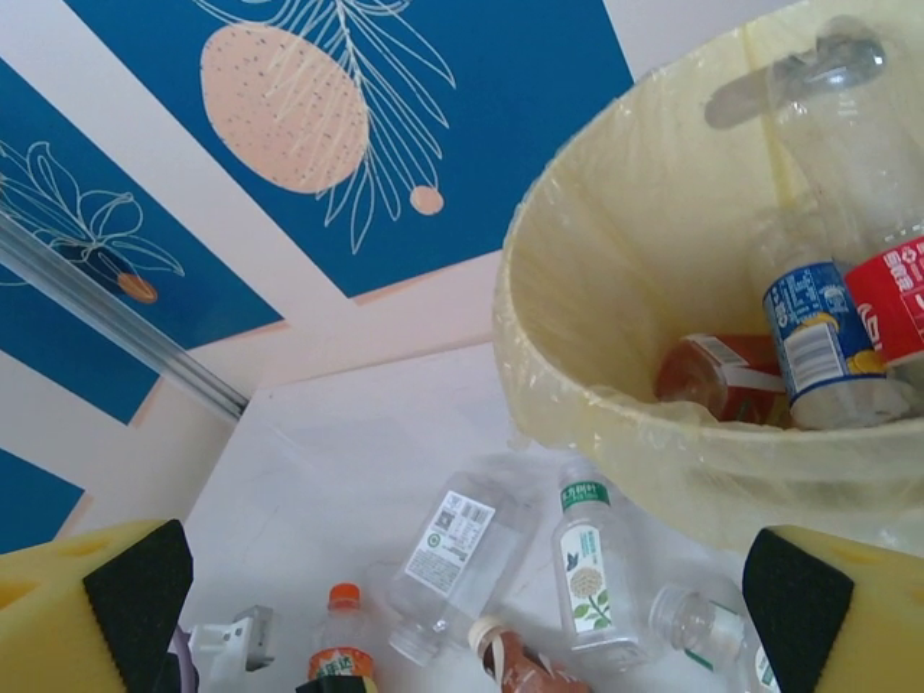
Q1. Which direction should the gripper move sideways to give the white printed label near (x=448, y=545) a wide berth?
A1. right

Q2. To get the bin near (x=624, y=260) to the brown bottle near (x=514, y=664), which way does it have to go in the frame: down or up?
A2. down

Q3. Moving the white printed label horizontally to reach the bin near (x=624, y=260): right or left?
A3. right

Q4. To put the brown bottle at the white printed label, which way in the frame must it move? Answer with up or down.
A4. up

Q5. In what sideways direction, relative to this photo, does the brown bottle have to be moved to line up with the gripper?
A5. left

